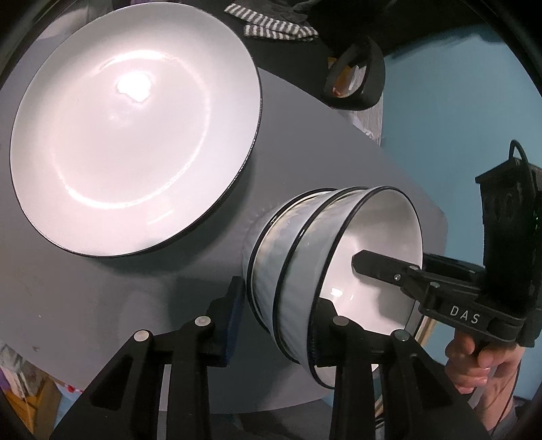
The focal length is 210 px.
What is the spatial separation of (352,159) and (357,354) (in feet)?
0.640

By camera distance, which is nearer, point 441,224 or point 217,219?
point 217,219

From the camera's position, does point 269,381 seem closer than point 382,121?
Yes

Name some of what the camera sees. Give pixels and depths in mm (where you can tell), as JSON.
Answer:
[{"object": "striped cloth", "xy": [277, 28]}, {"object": "plate", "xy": [135, 135], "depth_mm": 108}, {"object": "grey table", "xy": [135, 304], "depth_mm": 125}]

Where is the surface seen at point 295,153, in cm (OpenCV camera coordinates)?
(2.2, -6.4, 17.1)

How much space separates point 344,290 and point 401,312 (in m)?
0.052

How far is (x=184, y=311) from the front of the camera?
0.467ft

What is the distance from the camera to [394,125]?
1.810 ft

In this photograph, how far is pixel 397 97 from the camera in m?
0.534

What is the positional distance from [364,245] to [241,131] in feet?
0.405

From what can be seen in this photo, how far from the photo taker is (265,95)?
0.154 meters

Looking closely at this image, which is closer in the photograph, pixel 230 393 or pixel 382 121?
pixel 230 393

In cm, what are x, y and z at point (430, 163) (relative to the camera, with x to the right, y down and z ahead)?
(44.6, -17.7, 42.9)

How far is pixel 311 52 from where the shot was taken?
1.336 feet

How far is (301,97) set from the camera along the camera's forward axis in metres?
0.169

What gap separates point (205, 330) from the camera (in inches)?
2.70

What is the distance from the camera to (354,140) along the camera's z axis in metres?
0.201

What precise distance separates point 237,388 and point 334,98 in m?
0.559
